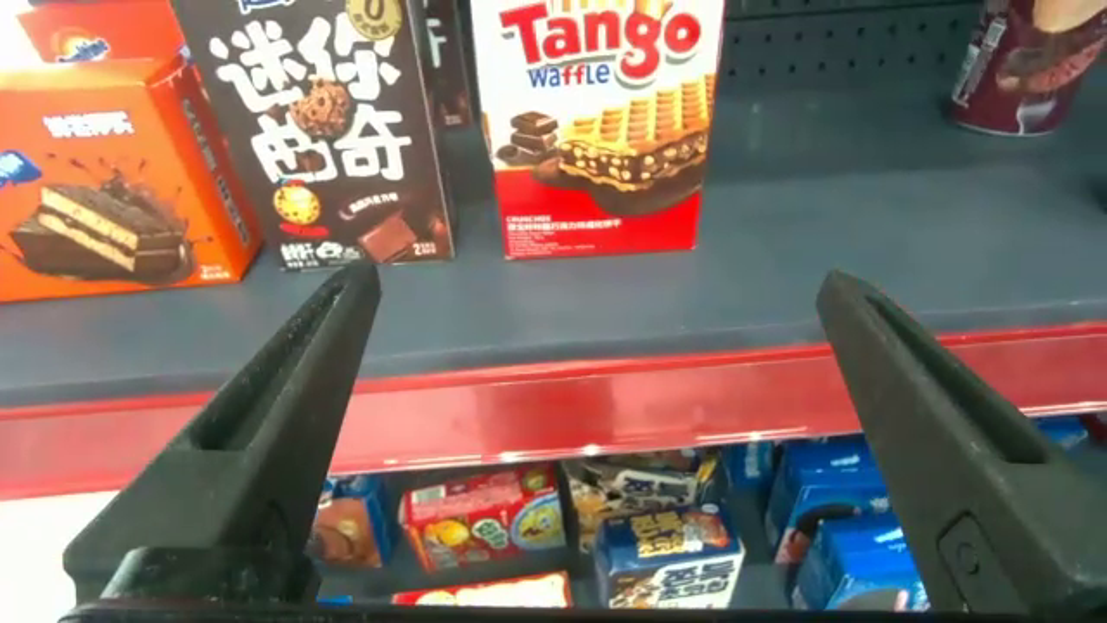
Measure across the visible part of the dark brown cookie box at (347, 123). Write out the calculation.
True size ~ 8.4 cm
Edges: (227, 143), (429, 110)
Apparent size = sqrt((429 - 227)**2 + (143 - 110)**2) = 205 px
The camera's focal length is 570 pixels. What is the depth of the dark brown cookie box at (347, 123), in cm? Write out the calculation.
Distance from the camera = focal length * true size / apparent size = 570 * 8.4 / 205 = 23.4 cm
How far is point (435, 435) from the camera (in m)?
0.242
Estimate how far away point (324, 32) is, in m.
0.210
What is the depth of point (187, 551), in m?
0.064
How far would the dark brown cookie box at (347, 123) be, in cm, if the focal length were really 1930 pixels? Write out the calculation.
Distance from the camera = focal length * true size / apparent size = 1930 * 8.4 / 205 = 79.1 cm
